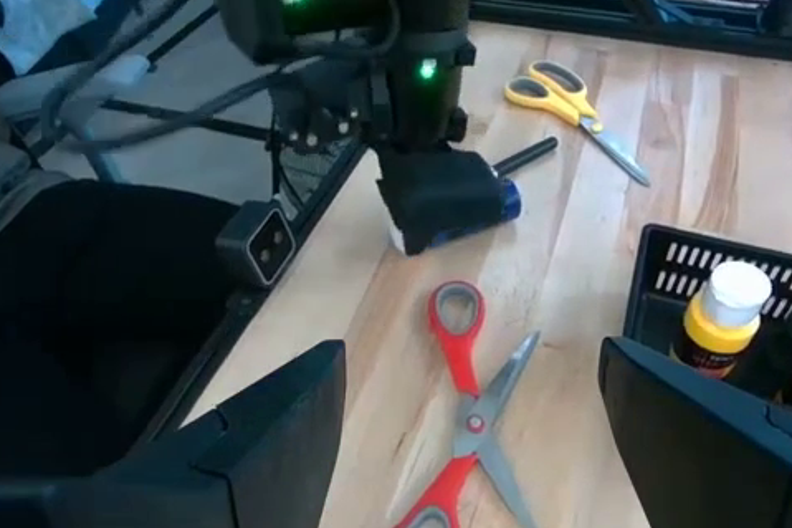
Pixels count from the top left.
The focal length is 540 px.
The yellow paint bottle seen at (x=723, y=315): left or right of the hand?
Right, that's it.
Compute the distance along the gripper's forward axis from the finger tips to the red-handled scissors.
About 15.9 cm, forward only.
As viewed from the wrist camera, by how much is the red-handled scissors above or below the gripper's line?
Should be 14.4 cm down.
